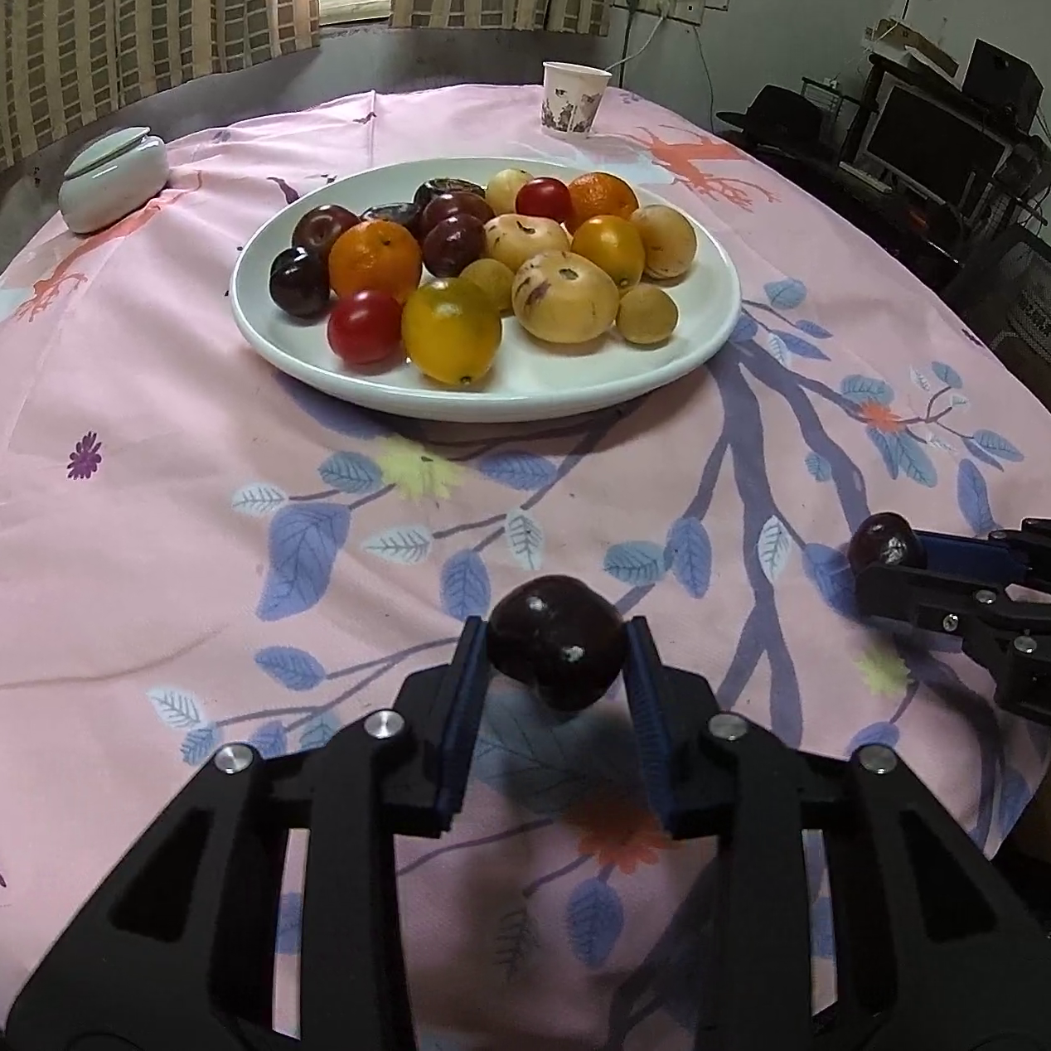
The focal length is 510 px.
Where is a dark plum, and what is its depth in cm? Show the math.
Pixel: (555, 637)
Edges: (502, 599), (614, 679)
Size in pixels = √((614 - 502)² + (679 - 599)²) = 138 px
True size ≈ 3.2 cm
Distance from the camera = focal length × true size / size in pixels = 510 × 3.2 / 138 = 11.8 cm
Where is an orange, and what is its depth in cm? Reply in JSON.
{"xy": [376, 255], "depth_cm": 19.2}
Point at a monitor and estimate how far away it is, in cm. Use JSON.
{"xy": [919, 139], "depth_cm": 86.7}
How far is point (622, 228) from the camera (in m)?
0.23
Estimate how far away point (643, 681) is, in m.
0.09
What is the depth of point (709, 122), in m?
1.09
